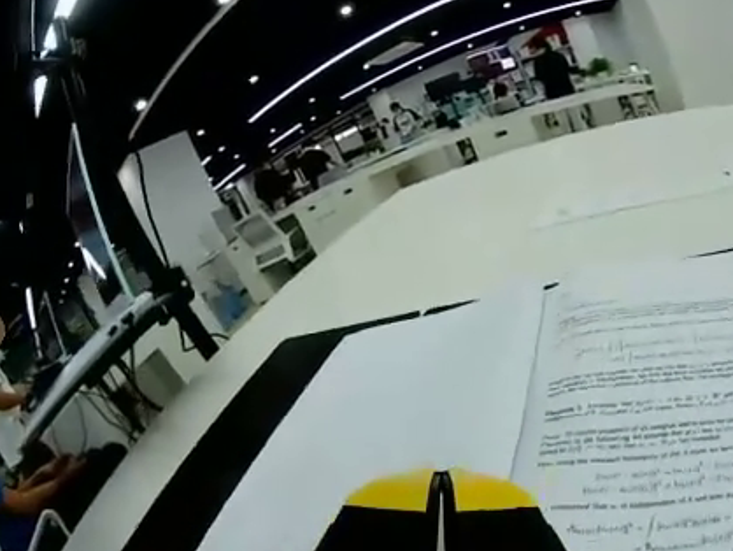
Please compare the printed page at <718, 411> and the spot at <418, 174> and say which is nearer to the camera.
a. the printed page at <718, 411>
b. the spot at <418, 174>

a.

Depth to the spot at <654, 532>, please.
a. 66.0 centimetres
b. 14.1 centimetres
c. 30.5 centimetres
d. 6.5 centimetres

d.

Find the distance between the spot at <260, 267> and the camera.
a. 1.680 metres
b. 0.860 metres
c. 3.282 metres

c.

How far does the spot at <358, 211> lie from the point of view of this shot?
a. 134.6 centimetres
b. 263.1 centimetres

b.

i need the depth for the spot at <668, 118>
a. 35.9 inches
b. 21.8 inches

b.

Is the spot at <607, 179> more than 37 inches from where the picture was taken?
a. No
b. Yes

a.

